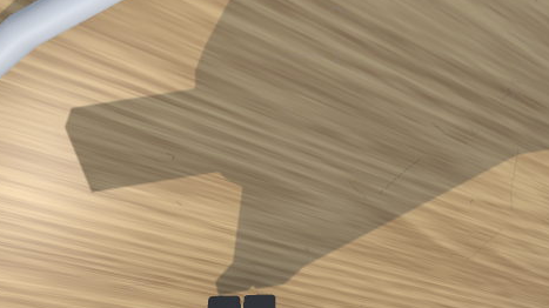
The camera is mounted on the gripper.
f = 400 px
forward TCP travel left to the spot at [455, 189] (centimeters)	1.0
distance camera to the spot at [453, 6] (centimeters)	7.9
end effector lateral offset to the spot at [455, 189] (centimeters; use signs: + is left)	-5.9
